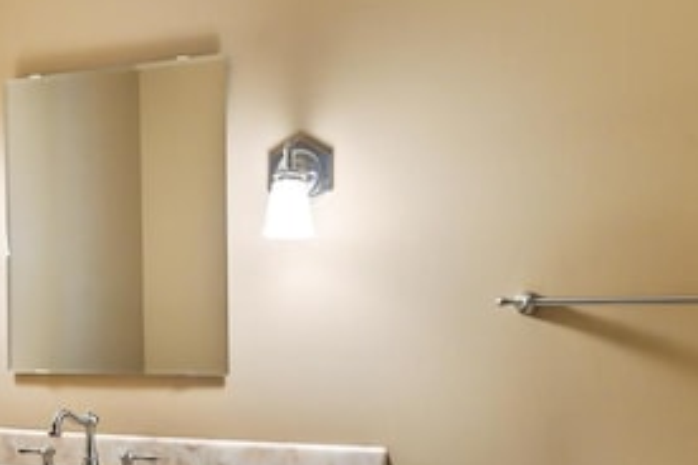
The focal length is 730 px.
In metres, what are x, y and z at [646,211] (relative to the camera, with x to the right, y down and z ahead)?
(0.61, -0.03, 1.68)

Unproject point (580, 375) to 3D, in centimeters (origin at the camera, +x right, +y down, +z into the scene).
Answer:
(49, 32, 164)

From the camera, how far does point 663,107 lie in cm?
170

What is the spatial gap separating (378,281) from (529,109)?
1.64 feet

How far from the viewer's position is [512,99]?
1.75m

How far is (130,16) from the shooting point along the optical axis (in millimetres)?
1921

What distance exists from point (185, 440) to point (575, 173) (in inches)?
43.0

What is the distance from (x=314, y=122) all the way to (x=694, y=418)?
1.05 metres

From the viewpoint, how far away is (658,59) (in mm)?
1715

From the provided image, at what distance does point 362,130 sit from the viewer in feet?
5.87

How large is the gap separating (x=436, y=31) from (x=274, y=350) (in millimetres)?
826

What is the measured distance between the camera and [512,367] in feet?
5.45

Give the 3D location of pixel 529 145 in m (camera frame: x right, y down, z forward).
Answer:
(0.38, -0.18, 1.73)

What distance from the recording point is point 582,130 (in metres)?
1.72

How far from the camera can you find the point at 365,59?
1.81m

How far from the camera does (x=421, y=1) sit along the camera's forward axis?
5.93ft

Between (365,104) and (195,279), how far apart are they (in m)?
0.59

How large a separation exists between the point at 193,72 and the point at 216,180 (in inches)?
10.9
